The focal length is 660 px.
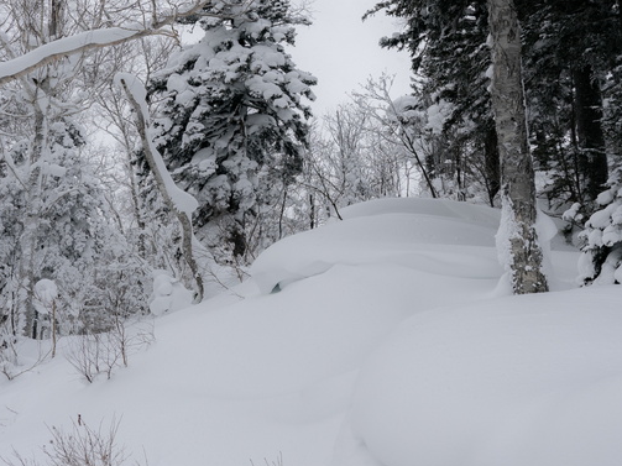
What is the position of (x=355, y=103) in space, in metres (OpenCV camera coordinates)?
(2.01, -5.86, 28.95)

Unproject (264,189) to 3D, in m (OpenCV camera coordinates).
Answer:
(-1.10, -1.11, 15.90)

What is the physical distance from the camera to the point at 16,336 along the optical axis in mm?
13900

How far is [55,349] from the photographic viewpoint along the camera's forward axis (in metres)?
9.76

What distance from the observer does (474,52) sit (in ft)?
38.2

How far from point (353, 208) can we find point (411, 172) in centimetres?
1951

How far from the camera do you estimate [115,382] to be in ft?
24.5

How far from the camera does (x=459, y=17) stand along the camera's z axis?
10863 millimetres

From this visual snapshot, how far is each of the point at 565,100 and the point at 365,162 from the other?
850 inches

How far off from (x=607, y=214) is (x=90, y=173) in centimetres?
1637

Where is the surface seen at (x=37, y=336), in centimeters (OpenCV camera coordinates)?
(-703, 255, 1785)

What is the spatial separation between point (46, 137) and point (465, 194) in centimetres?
1140

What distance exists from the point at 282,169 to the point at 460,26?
6.21 meters

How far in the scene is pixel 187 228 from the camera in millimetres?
10679

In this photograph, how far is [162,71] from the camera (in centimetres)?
1524

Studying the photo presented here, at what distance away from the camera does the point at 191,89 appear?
15.0 m

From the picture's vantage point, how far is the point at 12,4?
53.8 feet
